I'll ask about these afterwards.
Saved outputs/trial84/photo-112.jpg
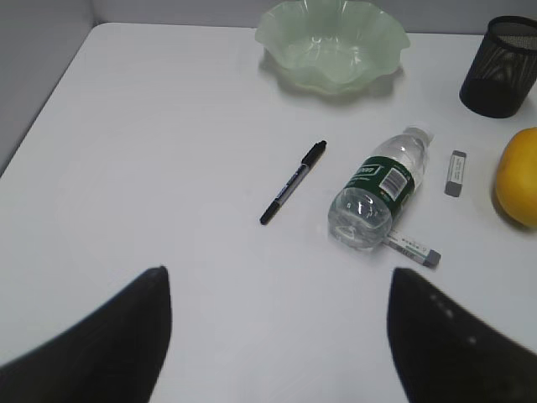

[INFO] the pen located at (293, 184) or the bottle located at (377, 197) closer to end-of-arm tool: The bottle
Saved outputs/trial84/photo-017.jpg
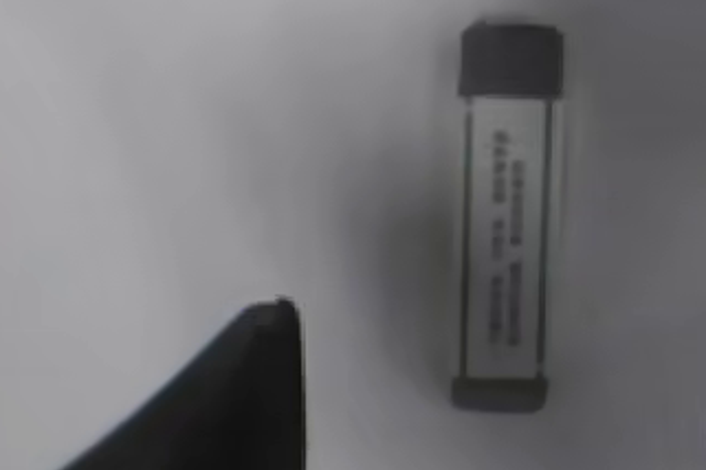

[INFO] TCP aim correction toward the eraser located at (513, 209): 0.001 meters to the right; 0.001 meters up
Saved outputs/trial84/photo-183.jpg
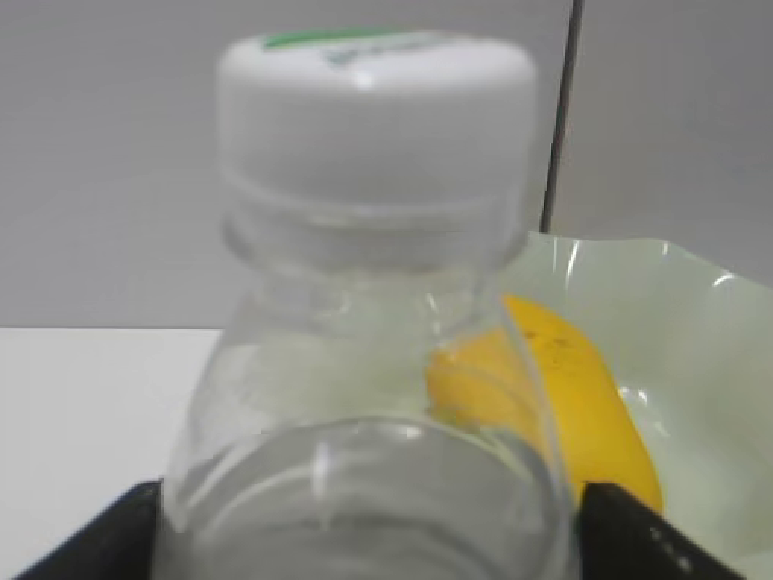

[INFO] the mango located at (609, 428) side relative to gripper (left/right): Right
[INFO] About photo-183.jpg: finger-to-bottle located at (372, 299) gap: 0.228 meters
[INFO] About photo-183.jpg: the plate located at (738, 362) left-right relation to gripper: Right
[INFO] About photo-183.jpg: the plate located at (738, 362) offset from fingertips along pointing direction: 0.170 meters
